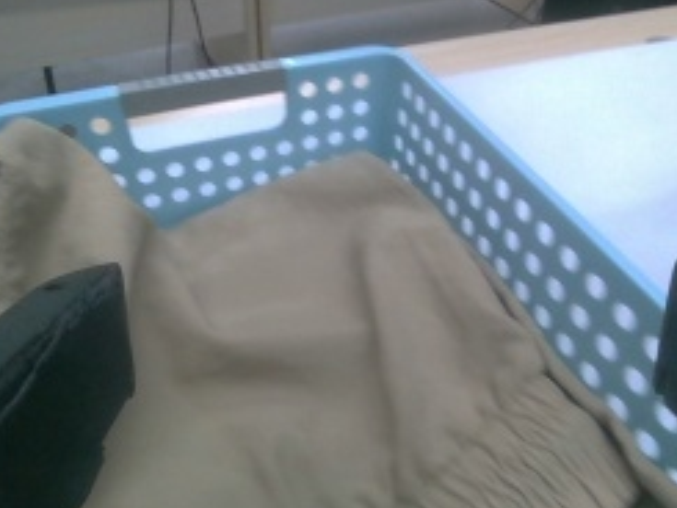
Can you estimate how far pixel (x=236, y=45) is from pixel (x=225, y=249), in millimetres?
1381 millimetres
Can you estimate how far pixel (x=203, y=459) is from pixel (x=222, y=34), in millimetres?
1438 millimetres
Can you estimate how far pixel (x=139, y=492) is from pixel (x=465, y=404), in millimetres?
115 millimetres
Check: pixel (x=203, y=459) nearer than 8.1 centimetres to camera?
no
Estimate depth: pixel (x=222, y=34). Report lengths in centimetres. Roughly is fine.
147 centimetres
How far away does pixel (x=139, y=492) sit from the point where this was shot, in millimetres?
176 millimetres
